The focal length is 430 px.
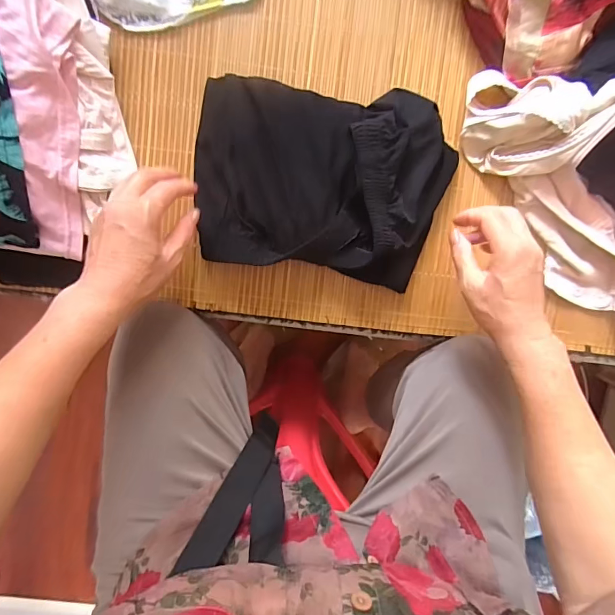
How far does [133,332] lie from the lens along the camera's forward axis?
0.416 meters

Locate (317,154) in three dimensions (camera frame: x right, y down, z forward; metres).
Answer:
(0.010, -0.156, 0.434)

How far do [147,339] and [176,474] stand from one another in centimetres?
13.0

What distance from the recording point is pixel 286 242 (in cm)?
45.4

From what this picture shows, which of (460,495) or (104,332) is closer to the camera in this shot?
(104,332)

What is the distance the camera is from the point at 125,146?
0.454 metres

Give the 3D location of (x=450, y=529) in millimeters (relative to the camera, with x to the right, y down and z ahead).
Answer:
(137, 214, 409)

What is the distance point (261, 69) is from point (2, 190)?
0.283 metres

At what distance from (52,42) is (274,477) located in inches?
18.11

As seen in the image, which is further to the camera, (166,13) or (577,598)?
(166,13)

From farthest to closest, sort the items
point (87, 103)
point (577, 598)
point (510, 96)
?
point (510, 96) → point (87, 103) → point (577, 598)

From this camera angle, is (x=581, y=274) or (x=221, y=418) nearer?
(x=221, y=418)

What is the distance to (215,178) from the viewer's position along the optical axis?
0.447 meters

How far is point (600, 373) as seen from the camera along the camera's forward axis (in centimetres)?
91.8

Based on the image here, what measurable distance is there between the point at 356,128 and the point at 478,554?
42.2cm

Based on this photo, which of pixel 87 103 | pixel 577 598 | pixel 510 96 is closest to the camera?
pixel 577 598

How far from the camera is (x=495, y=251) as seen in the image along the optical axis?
1.219 ft

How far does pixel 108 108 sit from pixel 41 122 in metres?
0.066

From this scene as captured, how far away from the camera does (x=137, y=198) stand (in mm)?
354

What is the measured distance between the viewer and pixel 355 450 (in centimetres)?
78.5

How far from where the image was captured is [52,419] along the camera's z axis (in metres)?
0.315

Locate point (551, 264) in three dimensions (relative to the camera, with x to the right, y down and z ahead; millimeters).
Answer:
(284, -50, 495)

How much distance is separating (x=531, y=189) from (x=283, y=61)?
0.305 meters
